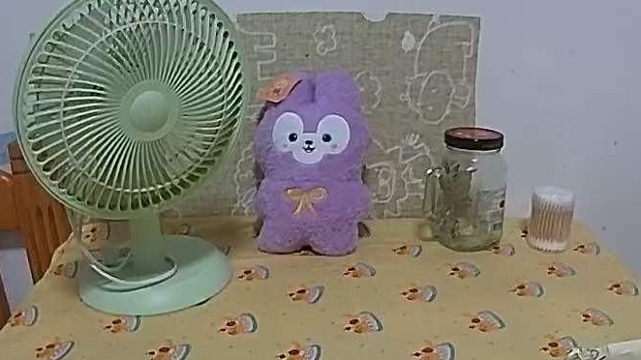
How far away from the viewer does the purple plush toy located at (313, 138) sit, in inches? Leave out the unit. 26.8
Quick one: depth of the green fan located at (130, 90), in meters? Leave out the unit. 0.446
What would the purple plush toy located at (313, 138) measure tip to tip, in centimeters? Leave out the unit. 21.9
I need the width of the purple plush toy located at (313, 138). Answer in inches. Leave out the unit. 4.7
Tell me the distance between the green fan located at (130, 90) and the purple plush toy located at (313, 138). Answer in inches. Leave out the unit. 10.7
